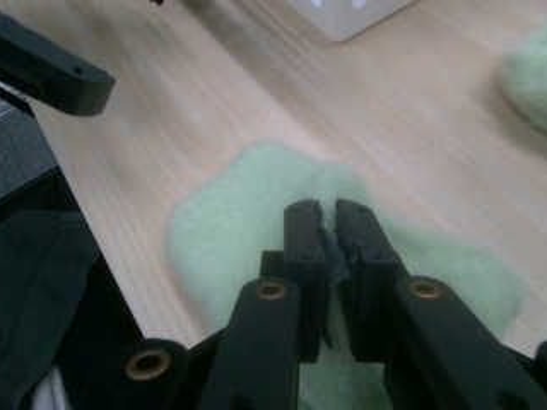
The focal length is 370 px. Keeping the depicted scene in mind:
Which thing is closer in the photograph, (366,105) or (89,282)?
(366,105)

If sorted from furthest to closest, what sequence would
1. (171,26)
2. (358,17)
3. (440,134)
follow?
(171,26) > (358,17) > (440,134)

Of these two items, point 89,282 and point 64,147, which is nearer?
point 64,147

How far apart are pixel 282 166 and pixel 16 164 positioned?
1.12m

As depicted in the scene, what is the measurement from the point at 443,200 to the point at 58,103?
0.15m

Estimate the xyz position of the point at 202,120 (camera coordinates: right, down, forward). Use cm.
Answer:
(-3.3, -3.9, 17.5)

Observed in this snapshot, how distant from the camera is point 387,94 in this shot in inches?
6.49

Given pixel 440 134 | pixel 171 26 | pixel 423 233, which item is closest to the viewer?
pixel 423 233

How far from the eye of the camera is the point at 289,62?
183 mm

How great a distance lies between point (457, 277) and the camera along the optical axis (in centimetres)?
10.0

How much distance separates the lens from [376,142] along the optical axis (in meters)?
0.15

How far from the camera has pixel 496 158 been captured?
14.3cm

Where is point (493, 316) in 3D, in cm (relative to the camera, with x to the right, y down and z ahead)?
(5.9, 3.0, 9.6)

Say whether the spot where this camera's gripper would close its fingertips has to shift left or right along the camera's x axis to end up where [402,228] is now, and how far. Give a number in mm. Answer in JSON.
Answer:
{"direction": "right", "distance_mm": 32}

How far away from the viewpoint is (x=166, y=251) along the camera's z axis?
148 mm

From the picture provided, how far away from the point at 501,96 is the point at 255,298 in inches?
5.87

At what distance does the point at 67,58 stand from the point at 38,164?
1.03m

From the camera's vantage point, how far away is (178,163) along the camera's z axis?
6.54 inches

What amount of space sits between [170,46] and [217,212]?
4.36 inches

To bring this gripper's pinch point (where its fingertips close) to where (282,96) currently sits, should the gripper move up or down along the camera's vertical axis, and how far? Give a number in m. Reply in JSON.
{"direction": "up", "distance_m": 0.057}

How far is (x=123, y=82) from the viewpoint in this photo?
0.19 meters

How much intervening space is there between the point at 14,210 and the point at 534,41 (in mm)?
412

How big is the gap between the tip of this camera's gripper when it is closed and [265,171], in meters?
0.04

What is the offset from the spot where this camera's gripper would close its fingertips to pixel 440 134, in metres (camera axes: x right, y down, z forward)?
(0.056, -0.036, 0.040)

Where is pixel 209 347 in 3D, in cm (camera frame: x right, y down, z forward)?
(-1.1, 2.4, 6.2)

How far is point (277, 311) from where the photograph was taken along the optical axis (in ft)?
0.21
